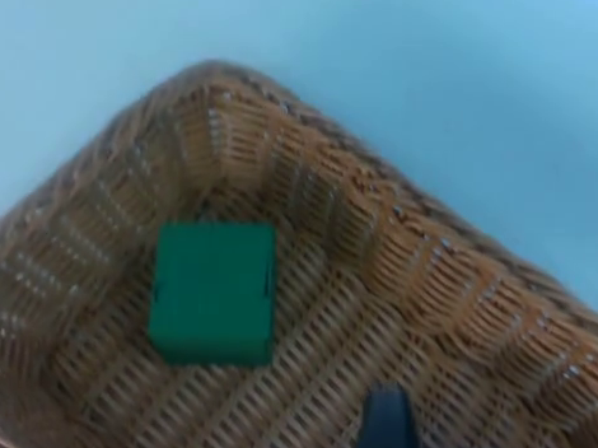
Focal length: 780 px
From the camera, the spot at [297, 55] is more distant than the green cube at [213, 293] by 130 mm.
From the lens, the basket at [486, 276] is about 326 mm away.
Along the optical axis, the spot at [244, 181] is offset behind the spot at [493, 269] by 65 mm.
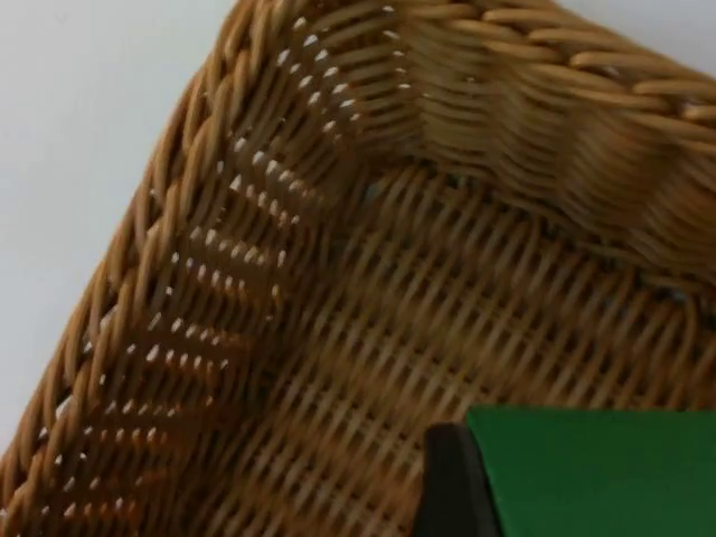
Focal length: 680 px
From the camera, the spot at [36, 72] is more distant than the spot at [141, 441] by 55 mm.
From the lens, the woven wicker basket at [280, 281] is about 203 mm away.
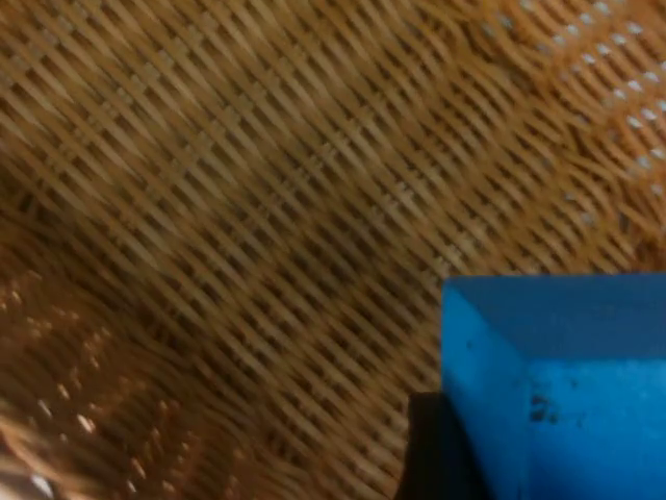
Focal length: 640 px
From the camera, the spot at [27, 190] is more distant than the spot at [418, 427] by 71 mm.
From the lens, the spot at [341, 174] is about 188 mm away.
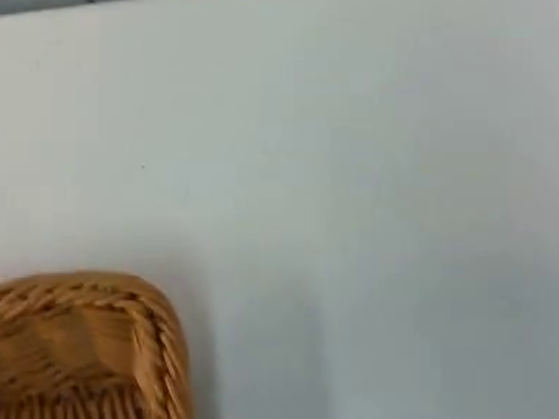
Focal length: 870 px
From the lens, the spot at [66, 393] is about 372 mm away.
